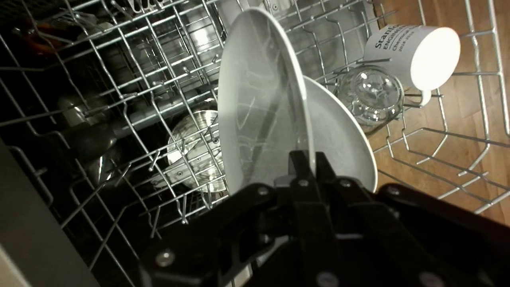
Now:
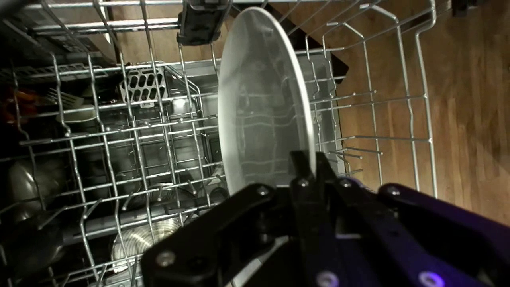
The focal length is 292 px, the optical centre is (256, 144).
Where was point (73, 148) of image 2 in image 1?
[95, 48]
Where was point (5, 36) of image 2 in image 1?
out of view
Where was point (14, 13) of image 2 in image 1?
out of view
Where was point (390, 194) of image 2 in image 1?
on the gripper
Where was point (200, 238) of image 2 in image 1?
on the gripper
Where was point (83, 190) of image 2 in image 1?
[117, 88]
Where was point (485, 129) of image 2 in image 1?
out of view
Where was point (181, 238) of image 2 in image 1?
on the gripper
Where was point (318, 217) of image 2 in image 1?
on the gripper
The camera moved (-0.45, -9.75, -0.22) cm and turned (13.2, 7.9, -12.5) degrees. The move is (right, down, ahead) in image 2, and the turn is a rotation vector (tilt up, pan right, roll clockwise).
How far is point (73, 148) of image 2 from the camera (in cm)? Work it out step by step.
Match in image 1: (95, 48)
Lens distortion: small
Without the rotation = (95, 48) rotated by (-13.2, -7.9, 12.5) degrees = (69, 76)
Shift in y = 76 - 148 = -72 px
Pixels from centre = 76 - 144 = -68 px
Depth = (focal length * move down - pixels from centre * move ahead) / shift = (292 * (-9.75) - (-68) * (-0.22)) / (-72) = (-2847 - 14.96) / (-72) = -2861.96 / (-72) = 39.7 cm
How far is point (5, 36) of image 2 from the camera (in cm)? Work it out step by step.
Match in image 1: out of view, so can't triangulate
Depth by eye ~ 29.6 cm
